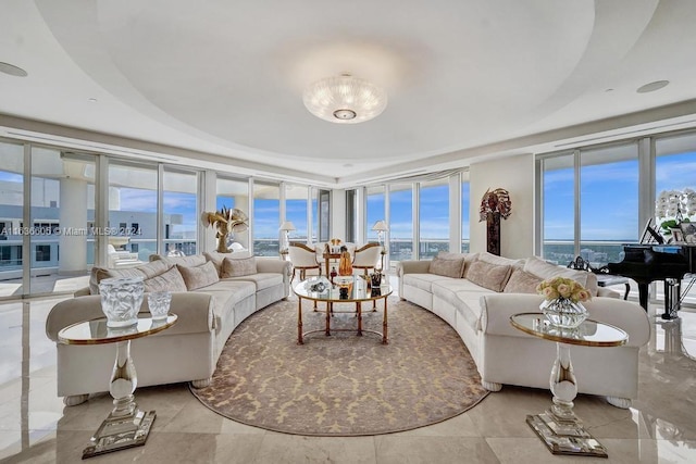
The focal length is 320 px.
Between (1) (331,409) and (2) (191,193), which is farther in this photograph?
(2) (191,193)

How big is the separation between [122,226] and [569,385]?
290 inches

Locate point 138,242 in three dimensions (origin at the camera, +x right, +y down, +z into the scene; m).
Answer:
(-4.27, 0.22, 6.61)

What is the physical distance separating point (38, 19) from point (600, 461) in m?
4.77

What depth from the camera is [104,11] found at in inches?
87.2

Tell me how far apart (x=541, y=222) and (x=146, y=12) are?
260 inches

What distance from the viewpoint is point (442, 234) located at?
813cm

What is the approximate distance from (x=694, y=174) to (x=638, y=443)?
500 cm

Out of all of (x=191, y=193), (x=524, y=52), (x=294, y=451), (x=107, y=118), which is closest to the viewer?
(x=294, y=451)

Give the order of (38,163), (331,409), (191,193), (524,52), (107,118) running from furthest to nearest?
(191,193), (38,163), (107,118), (524,52), (331,409)

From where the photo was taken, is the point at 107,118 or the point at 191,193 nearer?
the point at 107,118

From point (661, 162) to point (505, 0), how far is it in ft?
16.0

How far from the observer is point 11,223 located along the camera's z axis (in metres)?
5.39

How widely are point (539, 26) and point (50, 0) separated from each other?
332 centimetres

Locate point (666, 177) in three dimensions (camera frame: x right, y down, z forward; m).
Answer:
(4.94, -0.84, 5.03)

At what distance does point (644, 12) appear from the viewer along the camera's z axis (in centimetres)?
213

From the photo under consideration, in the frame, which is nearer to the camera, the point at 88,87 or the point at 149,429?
the point at 149,429

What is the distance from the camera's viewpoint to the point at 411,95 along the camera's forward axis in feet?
12.2

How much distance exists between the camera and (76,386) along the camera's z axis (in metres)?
2.22

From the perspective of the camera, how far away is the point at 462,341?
3451mm

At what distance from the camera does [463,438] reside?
189 cm

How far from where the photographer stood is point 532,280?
3.11m

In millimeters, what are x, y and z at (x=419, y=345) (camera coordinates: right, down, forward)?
(742, 1178, 3373)
